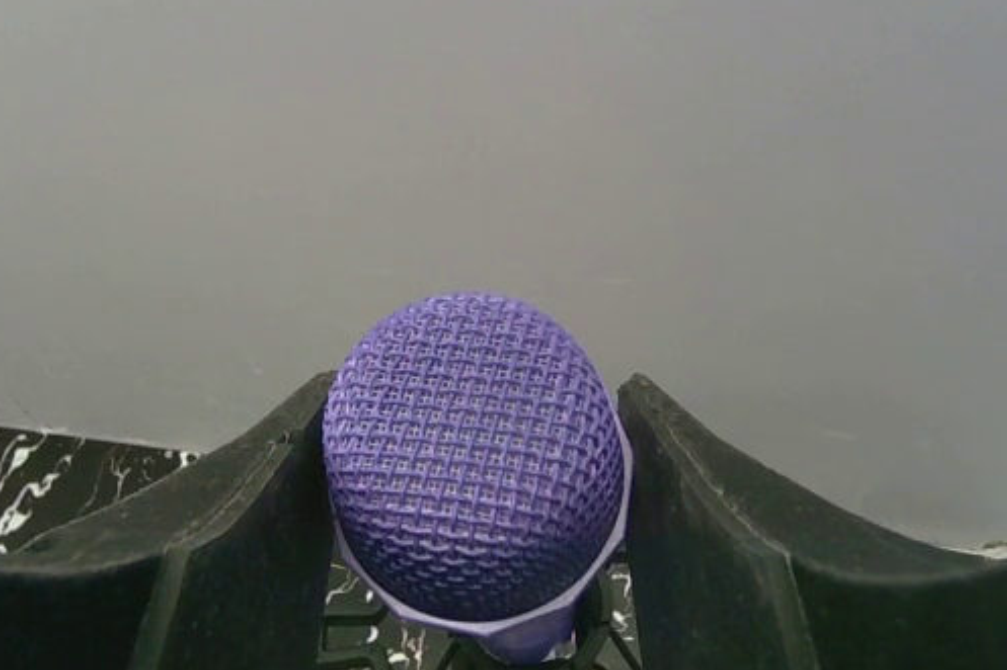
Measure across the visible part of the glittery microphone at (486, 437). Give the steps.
True span ≈ 4.7 cm
Opposite edges: (412, 620), (538, 313)
Span in the image = √((538 − 412)² + (620 − 313)²) = 332 px
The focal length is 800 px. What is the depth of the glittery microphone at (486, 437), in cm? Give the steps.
Distance from the camera = focal length × true span ÷ span in the image = 800 × 4.7 ÷ 332 = 11.3 cm
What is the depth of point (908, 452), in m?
0.477
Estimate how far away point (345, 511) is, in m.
0.084
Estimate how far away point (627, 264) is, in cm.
39.9
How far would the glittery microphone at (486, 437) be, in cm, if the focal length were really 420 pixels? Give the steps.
Distance from the camera = focal length × true span ÷ span in the image = 420 × 4.7 ÷ 332 = 5.9 cm
